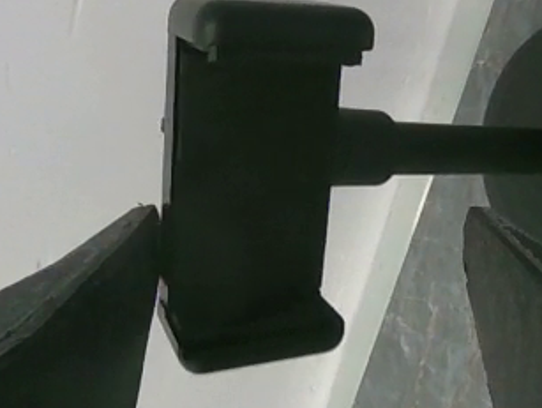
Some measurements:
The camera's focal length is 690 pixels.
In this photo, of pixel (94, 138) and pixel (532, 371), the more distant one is pixel (94, 138).
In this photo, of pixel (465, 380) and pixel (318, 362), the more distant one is pixel (318, 362).
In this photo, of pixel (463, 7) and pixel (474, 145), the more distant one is pixel (463, 7).
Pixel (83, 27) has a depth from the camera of 11 inches.
